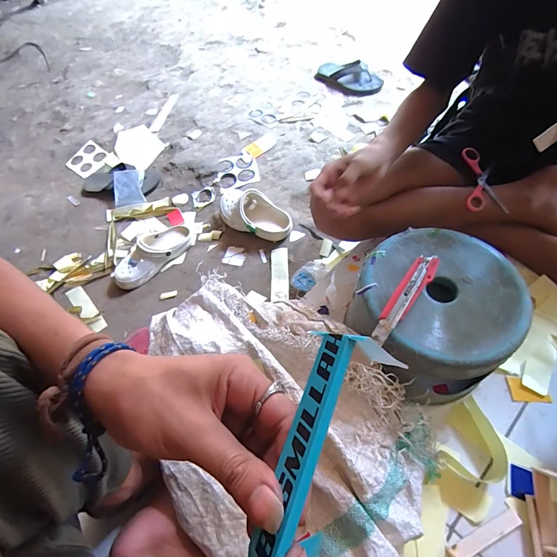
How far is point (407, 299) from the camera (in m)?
0.456
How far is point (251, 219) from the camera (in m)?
0.878
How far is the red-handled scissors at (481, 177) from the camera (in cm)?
64.7
